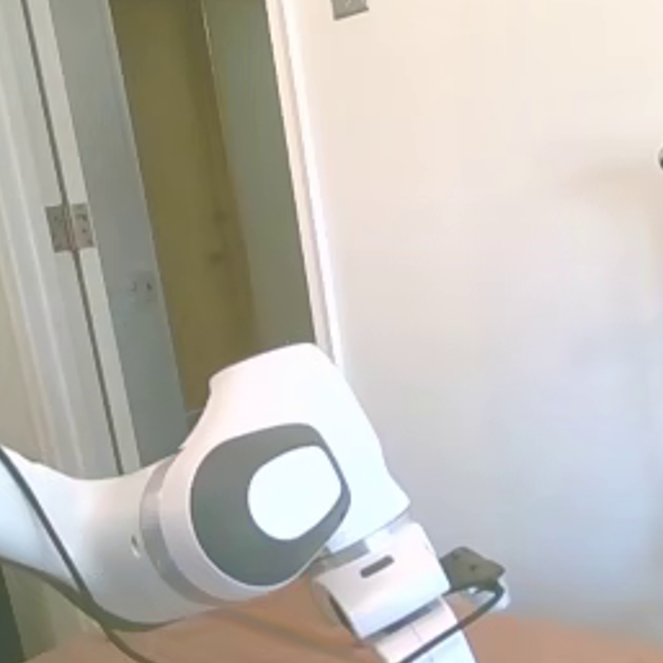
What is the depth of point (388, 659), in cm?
58.1
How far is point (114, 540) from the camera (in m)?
0.590
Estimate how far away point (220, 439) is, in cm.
56.8
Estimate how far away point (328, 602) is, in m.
0.629
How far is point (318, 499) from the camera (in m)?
0.576
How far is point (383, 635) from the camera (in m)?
0.590
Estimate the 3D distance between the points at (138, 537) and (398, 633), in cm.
15.9
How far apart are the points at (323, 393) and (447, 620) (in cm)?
15.7
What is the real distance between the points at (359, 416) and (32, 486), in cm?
20.1
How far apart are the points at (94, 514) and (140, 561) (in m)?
0.057
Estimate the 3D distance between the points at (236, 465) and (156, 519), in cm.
5.6
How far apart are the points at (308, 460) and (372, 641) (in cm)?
11.3
